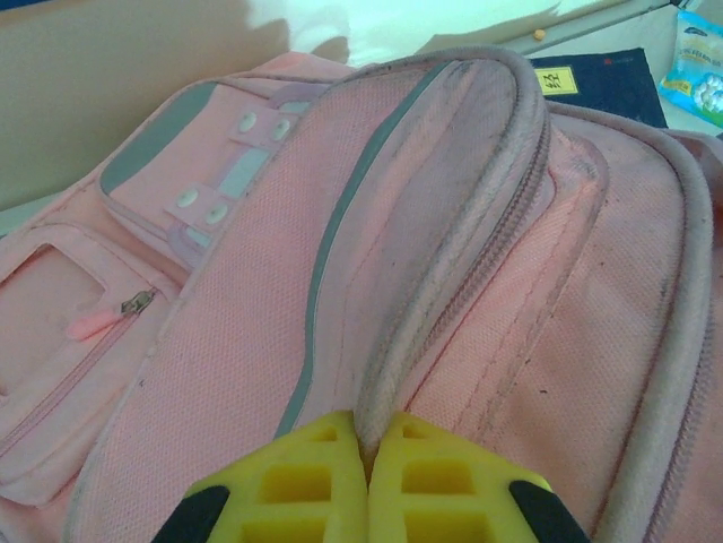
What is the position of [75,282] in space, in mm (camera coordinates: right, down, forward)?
(-170, 8, 260)

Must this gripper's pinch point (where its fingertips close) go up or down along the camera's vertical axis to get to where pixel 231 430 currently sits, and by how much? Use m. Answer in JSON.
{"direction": "down", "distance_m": 0.023}

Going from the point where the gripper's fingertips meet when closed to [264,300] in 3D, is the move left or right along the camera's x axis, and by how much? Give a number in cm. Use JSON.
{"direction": "left", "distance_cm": 4.1}

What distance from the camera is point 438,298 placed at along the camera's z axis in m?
0.091

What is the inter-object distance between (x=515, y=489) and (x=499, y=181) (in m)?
0.061

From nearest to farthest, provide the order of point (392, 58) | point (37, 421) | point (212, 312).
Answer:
point (212, 312)
point (37, 421)
point (392, 58)

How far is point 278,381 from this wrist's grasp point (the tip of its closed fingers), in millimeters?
78

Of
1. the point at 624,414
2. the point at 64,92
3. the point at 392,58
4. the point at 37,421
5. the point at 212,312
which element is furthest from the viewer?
the point at 392,58

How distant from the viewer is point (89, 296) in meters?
0.253

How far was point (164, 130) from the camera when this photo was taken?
307 mm

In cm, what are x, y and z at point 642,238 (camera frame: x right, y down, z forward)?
(7.7, -0.8, 12.0)

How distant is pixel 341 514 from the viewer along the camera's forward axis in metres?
0.057

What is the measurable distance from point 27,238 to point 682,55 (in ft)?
2.034

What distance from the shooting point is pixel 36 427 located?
209 mm

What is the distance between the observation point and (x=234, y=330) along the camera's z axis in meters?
0.173

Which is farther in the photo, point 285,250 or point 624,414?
point 285,250

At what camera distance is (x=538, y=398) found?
0.362 ft

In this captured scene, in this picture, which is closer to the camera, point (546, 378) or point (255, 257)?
point (546, 378)

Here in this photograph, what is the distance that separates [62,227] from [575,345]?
29.7cm

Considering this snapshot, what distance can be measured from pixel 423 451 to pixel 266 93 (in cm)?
28.0

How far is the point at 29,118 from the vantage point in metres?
0.303

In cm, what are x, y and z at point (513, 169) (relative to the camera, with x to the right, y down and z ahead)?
(3.3, -2.2, 9.8)

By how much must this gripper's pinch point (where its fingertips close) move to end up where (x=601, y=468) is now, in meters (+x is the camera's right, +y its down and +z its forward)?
(0.052, 0.010, 0.005)

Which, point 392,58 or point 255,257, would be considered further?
point 392,58

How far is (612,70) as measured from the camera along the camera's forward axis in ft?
1.442

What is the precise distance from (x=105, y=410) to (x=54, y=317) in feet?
0.259
